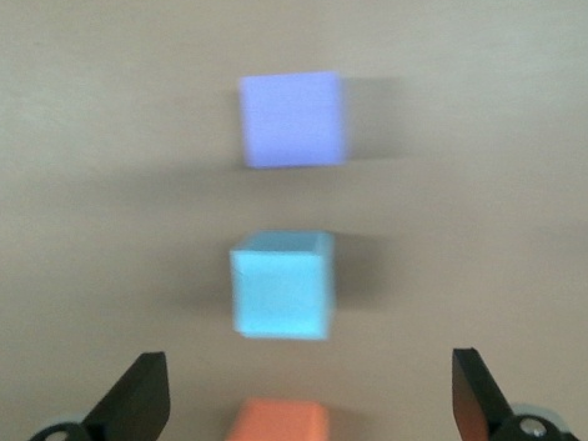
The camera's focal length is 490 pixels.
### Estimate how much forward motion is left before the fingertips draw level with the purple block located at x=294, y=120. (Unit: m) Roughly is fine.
0.16 meters

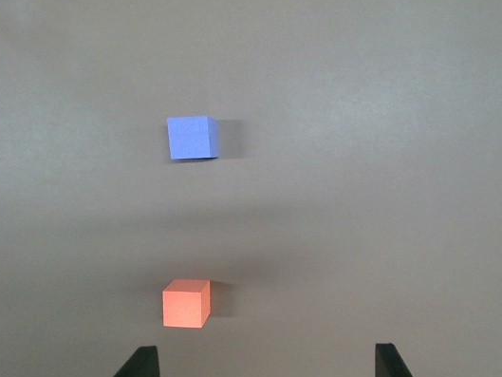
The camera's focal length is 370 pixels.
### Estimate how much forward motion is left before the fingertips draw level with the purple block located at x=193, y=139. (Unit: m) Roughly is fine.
0.39 meters

